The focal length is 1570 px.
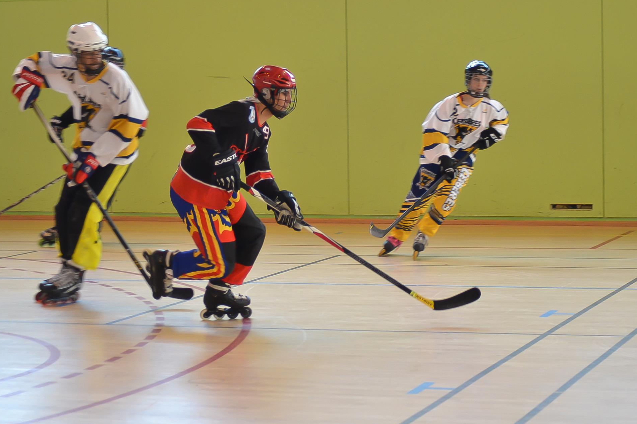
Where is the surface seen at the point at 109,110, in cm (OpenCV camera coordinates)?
(-112, -55, 845)

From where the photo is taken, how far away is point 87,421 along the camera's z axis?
4.65 meters

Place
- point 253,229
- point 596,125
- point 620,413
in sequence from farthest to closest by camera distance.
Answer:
point 596,125
point 253,229
point 620,413

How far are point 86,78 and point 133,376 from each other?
3.07 metres

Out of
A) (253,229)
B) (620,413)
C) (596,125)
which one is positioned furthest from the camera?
(596,125)

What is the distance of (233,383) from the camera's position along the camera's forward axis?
5.40 meters

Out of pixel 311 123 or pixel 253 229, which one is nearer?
pixel 253 229

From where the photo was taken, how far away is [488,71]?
37.6 ft

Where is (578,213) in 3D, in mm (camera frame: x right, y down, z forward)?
(2595, 18, 15680)

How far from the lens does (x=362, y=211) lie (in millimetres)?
16564

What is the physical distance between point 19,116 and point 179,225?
8.90ft

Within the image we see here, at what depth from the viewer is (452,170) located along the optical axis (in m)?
11.4

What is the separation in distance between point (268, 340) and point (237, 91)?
10.4 meters

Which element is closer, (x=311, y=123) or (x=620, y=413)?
(x=620, y=413)

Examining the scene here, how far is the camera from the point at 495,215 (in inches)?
632

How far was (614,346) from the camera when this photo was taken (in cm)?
618

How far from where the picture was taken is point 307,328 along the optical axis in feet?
23.2

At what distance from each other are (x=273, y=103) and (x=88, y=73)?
1.51 m

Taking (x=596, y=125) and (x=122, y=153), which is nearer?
(x=122, y=153)

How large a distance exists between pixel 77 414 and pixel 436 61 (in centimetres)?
1157

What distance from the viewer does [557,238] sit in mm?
13780

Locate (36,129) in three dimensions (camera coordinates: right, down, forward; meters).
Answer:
(-3.18, -0.93, 17.66)

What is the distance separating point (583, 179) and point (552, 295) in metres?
7.30
